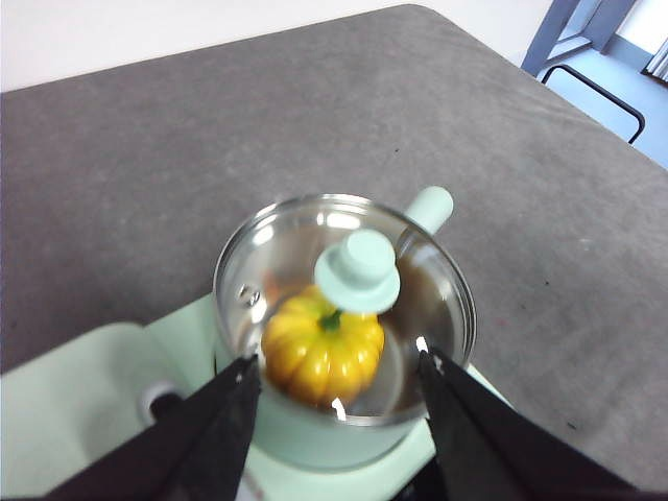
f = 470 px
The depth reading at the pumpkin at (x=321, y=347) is 299 mm.
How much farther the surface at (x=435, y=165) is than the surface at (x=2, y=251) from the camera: 208 mm.
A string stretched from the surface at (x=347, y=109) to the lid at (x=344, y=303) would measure 447 mm.
